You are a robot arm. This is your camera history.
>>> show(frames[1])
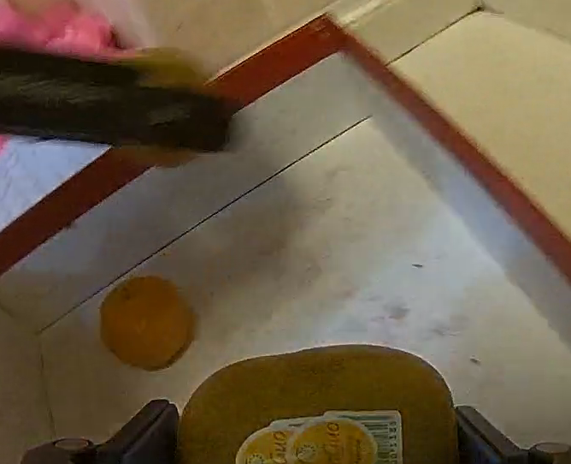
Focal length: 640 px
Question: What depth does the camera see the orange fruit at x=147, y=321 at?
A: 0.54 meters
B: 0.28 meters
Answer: B

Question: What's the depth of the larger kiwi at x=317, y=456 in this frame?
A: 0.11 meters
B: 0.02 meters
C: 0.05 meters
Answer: A

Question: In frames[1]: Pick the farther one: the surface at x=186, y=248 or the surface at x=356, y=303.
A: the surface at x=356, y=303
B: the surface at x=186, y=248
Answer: B

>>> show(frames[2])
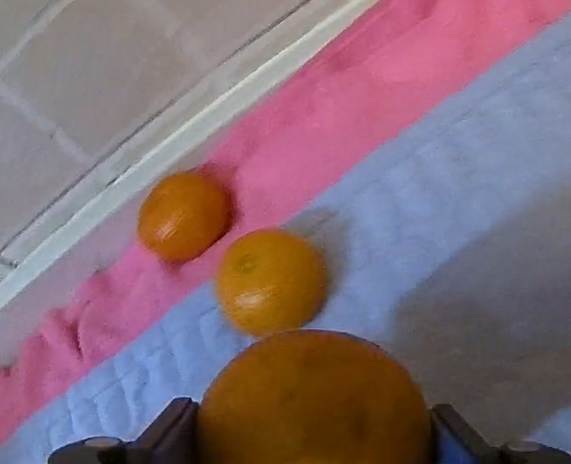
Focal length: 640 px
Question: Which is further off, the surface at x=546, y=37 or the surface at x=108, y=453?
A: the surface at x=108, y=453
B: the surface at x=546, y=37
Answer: B

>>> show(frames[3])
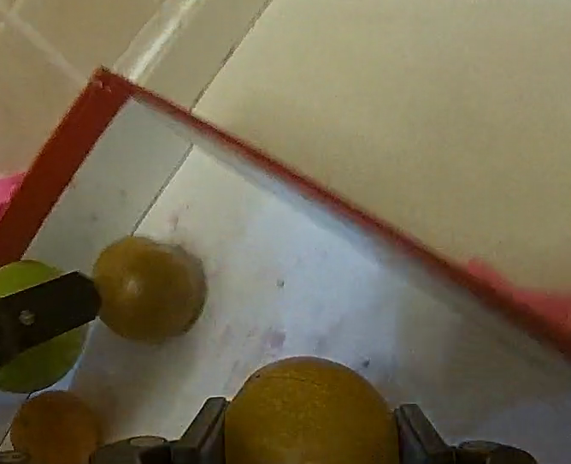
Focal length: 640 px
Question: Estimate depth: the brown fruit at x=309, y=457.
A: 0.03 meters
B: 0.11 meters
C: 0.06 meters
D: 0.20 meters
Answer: B

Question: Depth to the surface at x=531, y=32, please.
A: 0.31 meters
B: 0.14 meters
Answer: A

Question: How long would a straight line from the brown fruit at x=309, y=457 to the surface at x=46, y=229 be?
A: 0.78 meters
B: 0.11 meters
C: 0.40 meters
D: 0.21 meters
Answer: D

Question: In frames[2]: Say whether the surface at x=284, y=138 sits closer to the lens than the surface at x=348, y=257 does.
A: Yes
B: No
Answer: B

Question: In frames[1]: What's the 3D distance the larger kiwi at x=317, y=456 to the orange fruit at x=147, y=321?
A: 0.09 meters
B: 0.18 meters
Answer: B

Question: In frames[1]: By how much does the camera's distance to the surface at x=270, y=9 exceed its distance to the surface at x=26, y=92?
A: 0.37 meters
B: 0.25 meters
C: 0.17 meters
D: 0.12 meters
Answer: B

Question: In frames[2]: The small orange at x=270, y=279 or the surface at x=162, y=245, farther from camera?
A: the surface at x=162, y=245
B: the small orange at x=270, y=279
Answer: A

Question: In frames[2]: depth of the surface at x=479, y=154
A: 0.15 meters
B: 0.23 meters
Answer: B

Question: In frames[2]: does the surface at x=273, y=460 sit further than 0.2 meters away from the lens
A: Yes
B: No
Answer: B

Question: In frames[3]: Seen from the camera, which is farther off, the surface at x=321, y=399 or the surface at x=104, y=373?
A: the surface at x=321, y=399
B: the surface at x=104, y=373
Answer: B

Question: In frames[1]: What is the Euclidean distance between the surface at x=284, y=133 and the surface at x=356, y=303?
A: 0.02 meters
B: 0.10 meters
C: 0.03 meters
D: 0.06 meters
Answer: B

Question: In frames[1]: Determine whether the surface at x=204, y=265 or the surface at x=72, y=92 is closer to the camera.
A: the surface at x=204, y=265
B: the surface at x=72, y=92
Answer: B

